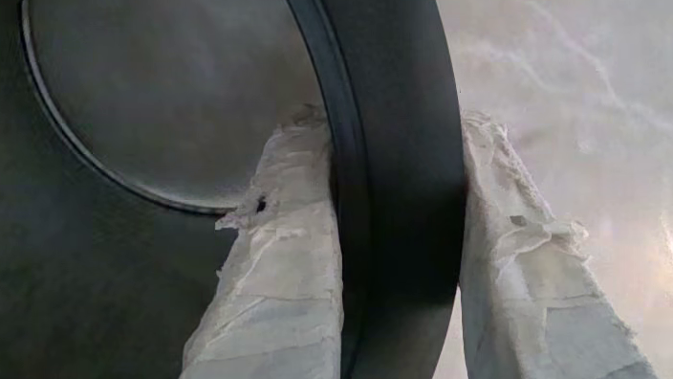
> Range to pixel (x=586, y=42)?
about 0.444 meters
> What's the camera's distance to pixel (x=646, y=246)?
about 0.496 meters
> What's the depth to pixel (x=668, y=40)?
about 0.449 meters
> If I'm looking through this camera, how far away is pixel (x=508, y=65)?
about 0.444 meters
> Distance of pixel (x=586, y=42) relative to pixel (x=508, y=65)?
about 0.061 meters
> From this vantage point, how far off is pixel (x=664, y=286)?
about 0.506 meters
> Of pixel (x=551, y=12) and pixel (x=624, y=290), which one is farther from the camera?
pixel (x=624, y=290)
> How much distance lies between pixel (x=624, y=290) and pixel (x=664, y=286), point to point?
about 0.034 meters
